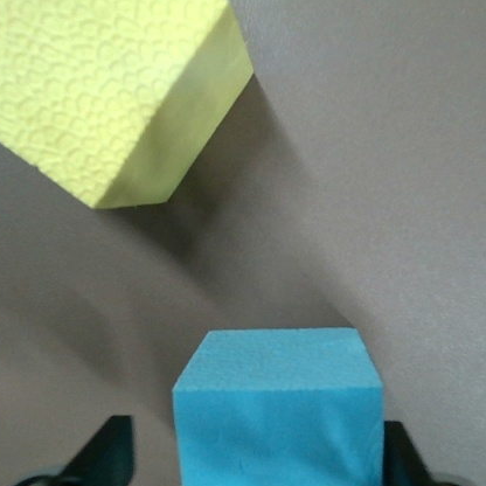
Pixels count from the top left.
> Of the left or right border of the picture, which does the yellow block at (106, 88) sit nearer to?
left
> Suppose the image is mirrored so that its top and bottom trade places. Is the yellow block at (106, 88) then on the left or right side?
left
